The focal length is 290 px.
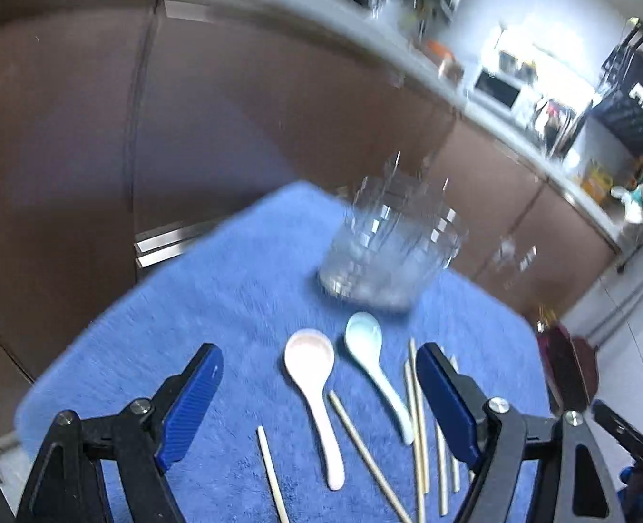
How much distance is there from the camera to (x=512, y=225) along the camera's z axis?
1019 millimetres

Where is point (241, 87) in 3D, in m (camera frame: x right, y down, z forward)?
(-0.102, -0.225, 0.319)

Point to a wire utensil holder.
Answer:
[391, 251]

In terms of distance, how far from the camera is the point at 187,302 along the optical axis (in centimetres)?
26.3

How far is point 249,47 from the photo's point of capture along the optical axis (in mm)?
280

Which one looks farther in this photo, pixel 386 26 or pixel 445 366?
pixel 386 26

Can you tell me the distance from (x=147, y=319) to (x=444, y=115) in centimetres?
108.2

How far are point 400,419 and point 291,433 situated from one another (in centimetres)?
11.1

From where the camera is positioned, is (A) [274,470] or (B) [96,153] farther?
(B) [96,153]

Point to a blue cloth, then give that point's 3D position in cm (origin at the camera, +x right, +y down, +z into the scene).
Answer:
(210, 307), at (-10.9, 4.5, 27.1)

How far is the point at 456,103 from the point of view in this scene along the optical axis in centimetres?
88.3

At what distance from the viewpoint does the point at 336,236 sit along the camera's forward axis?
13.84 inches

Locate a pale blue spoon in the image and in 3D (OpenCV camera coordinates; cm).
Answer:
(372, 360), at (5.3, 10.3, 29.1)

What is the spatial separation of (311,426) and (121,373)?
0.168 m

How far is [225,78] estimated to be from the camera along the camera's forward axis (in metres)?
0.293

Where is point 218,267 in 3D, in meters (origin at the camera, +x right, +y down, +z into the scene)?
(-0.115, 0.006, 0.314)

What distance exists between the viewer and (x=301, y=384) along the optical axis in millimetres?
244

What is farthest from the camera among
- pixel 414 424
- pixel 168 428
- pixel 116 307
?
pixel 414 424

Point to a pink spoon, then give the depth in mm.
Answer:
[315, 389], 246 mm

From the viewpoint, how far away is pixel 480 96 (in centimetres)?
132.2

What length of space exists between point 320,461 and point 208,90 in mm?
403
